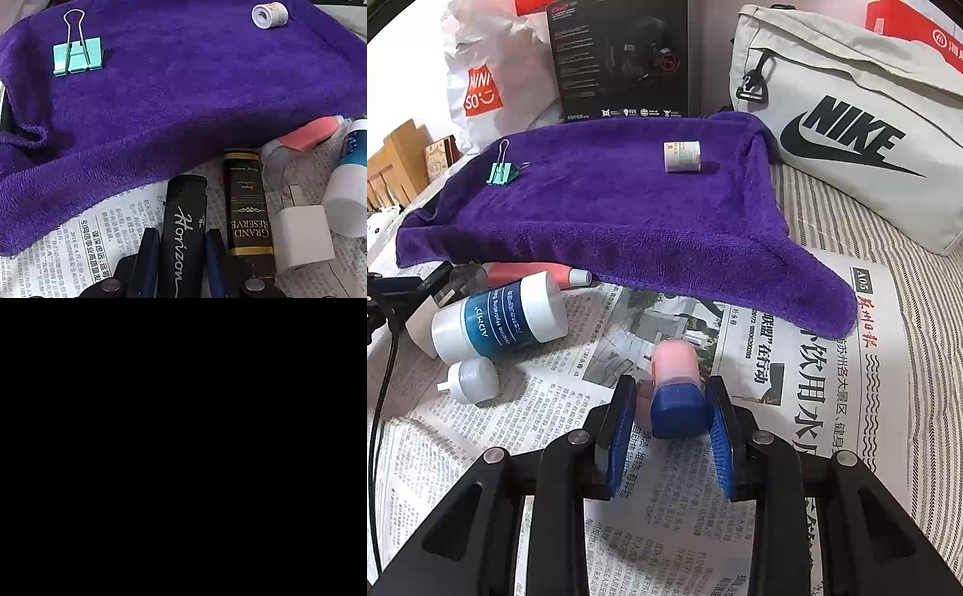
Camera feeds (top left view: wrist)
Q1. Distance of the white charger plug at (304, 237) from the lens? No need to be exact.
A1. 0.10 m.

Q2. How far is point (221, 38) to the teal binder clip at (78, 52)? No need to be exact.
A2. 0.13 m.

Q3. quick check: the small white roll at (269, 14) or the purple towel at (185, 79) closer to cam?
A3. The purple towel.

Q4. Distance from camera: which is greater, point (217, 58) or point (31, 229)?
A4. Point (217, 58).

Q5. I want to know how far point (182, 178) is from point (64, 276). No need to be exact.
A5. 0.08 m.

